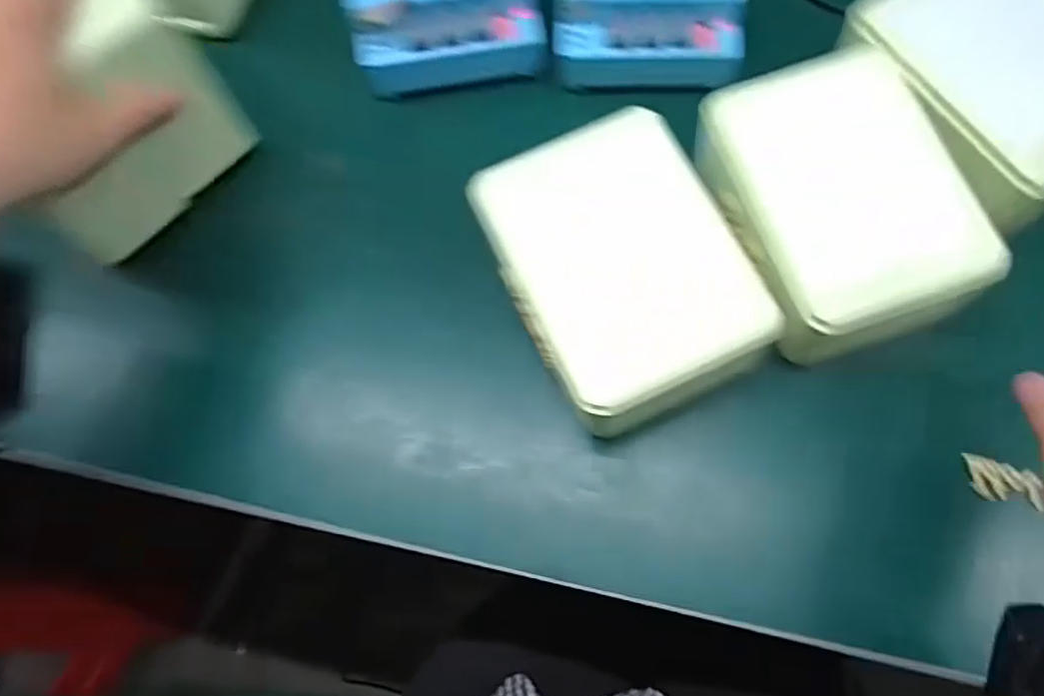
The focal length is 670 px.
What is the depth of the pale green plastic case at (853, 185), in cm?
35.2
